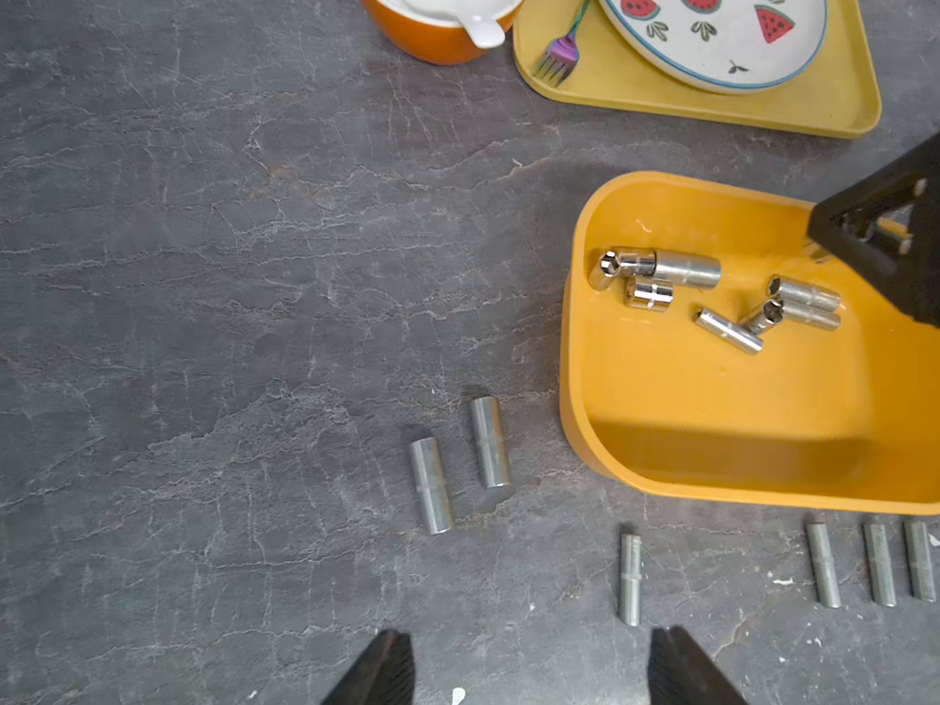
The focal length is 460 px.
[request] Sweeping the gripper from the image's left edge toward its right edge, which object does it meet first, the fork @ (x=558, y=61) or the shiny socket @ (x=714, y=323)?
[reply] The fork
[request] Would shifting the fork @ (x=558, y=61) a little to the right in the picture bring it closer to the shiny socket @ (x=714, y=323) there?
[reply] Yes
